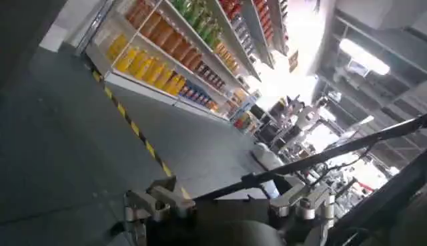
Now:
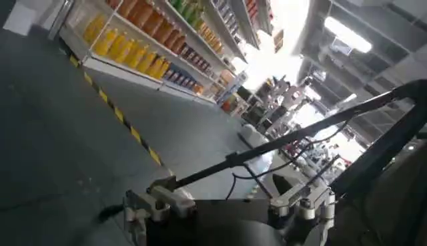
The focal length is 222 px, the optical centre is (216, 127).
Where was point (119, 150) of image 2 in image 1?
[133, 164]
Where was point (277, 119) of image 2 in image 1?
[290, 139]
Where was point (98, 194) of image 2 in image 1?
[111, 207]
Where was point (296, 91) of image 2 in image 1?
[311, 112]
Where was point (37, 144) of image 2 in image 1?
[57, 154]
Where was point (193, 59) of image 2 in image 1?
[209, 77]
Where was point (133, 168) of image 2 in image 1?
[145, 182]
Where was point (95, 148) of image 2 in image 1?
[110, 161]
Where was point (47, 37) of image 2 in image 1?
[74, 54]
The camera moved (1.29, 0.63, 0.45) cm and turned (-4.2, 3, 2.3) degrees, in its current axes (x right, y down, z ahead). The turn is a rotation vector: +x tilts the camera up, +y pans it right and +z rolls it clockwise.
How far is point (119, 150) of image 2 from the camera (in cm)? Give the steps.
Same point in image 1: (133, 164)
Lens distortion: small
Corrected for the turn = (133, 164) rotated by (4.2, -3, -2.3) degrees = (122, 152)
Disparity in x = 122 - 119 = 3 px, too small to triangulate
Estimated depth ≈ 114.1 cm
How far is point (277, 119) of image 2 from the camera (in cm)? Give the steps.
Same point in image 1: (290, 139)
Lens distortion: small
Corrected for the turn = (290, 139) rotated by (4.2, -3, -2.3) degrees = (277, 120)
Disparity in y = 120 - 119 = 1 px, too small to triangulate
Estimated depth ≈ 401.7 cm
